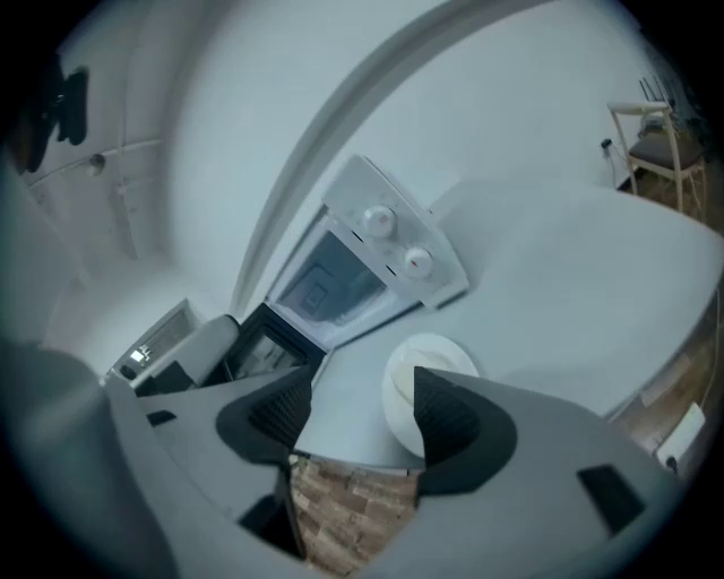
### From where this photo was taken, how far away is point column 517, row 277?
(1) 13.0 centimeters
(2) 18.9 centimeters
2

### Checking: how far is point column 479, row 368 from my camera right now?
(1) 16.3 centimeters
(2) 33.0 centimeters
1

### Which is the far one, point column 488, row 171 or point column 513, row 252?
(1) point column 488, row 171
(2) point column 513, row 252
1

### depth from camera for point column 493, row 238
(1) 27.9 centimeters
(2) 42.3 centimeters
1

